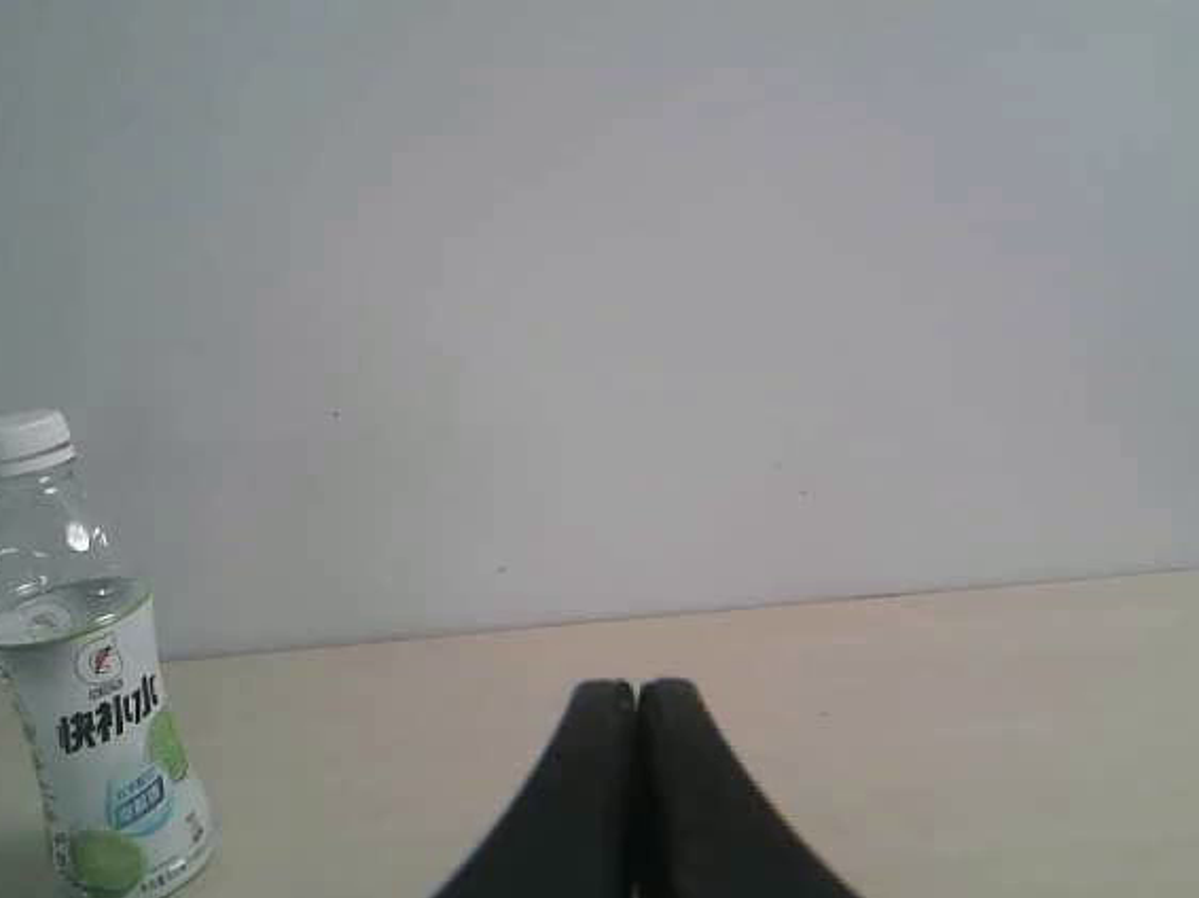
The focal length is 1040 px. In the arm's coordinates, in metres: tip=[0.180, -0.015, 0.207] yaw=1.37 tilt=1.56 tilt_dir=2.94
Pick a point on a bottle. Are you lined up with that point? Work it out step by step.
Bottle: pixel (96, 731)
Where the gripper would land if lowered straight down: below the image
Offset right in the image ≈ -0.246 m
Offset up in the image ≈ 0.284 m
Image right, in the arm's axes = (cos(yaw), sin(yaw)) = (cos(1.37), sin(1.37)) = (0.199, 0.980)
Image up, in the arm's axes = (-sin(yaw), cos(yaw)) = (-0.980, 0.199)
Move = offset right * image right + offset up * image up = -0.246 * (0.199, 0.980) + 0.284 * (-0.980, 0.199) = (-0.327, -0.185) m
Goal = tip + move = (0.180, -0.015) + (-0.327, -0.185) = (-0.147, -0.200) m
Distance to move = sqrt((-0.327)^2 + (-0.185)^2) = 0.376 m
Lined up (within 0.02 m)? 0.376 >= 0.02, so no
